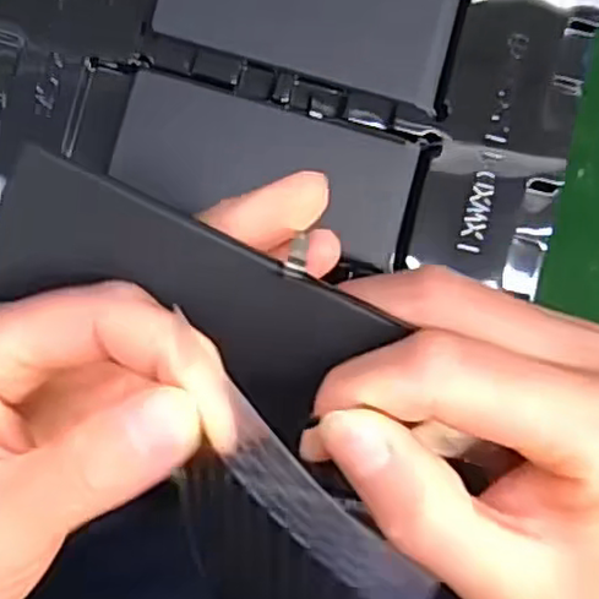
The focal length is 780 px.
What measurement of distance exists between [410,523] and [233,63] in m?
0.17

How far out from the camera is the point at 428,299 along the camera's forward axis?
0.634 feet

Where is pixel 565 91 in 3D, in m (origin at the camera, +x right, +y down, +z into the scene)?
(0.100, -0.079, 0.299)

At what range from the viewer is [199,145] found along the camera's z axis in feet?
0.93

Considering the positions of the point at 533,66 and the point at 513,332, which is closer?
the point at 513,332

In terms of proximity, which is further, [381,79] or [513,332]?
[381,79]

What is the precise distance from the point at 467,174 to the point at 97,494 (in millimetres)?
183

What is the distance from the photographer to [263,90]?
28.3 cm

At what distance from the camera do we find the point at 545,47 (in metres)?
0.29

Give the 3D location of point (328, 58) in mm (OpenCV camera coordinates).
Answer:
(11, -90, 286)

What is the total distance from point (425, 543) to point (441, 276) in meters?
0.06

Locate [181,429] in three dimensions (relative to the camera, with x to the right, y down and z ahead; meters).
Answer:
(-0.025, 0.027, 0.171)

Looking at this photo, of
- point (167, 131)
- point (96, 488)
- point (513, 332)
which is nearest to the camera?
point (96, 488)

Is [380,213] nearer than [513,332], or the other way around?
[513,332]

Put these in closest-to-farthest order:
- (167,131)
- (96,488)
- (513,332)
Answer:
(96,488) → (513,332) → (167,131)

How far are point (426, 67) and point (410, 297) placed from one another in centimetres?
13.0

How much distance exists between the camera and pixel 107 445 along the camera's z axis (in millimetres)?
171

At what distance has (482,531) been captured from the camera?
18.6 cm

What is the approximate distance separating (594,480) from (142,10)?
20.3 cm

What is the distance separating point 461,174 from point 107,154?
5.11 inches

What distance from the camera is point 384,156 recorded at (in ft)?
0.96

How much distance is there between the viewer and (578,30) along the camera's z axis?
0.963 ft

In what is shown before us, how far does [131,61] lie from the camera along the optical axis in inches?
10.57
